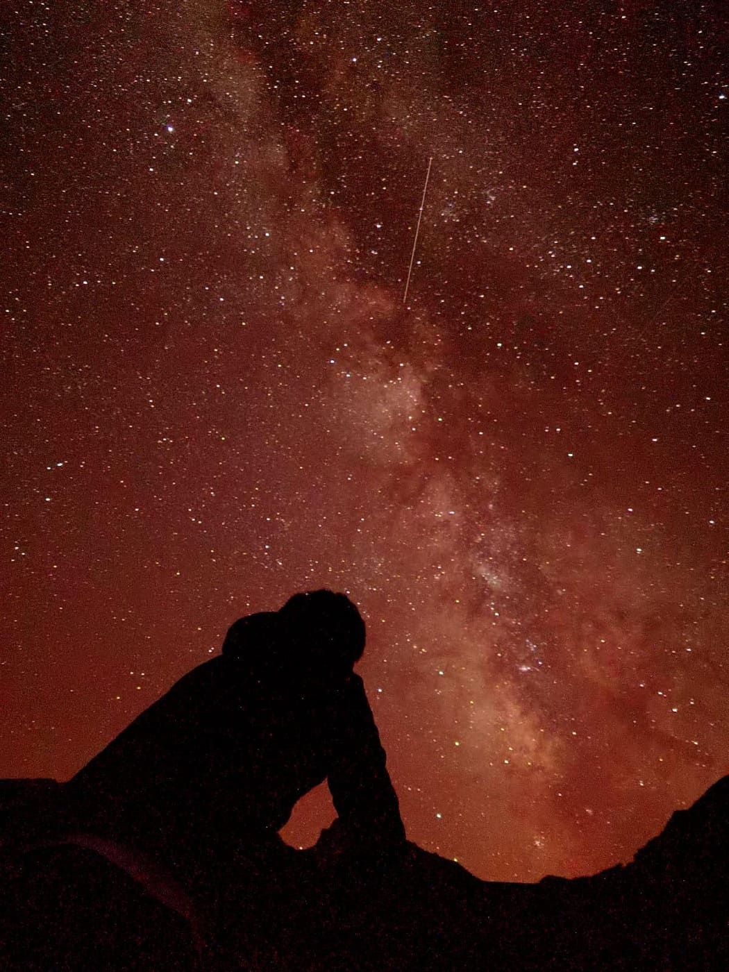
Estimate, in the real 3D scene, the distance from the silhouetted humanlike figure at (247, 745) to point (307, 641). Answer in metres. Digits only.
0.30
How far are point (248, 698) and point (90, 833) from each other? Answer in metres. Digits only.
0.46
Which is the more distant of point (90, 833) and point (307, 641)?
point (307, 641)
